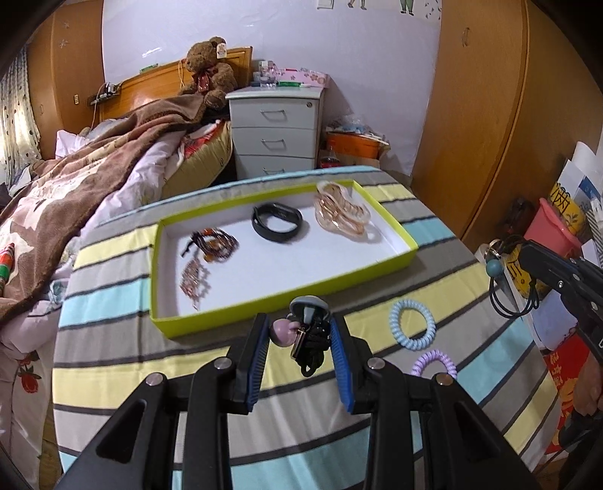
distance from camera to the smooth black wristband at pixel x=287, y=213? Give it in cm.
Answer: 29.1cm
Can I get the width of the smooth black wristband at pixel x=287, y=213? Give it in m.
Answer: 0.062m
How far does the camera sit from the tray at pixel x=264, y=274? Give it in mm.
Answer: 241mm
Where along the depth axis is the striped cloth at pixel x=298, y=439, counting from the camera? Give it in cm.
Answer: 13.8cm
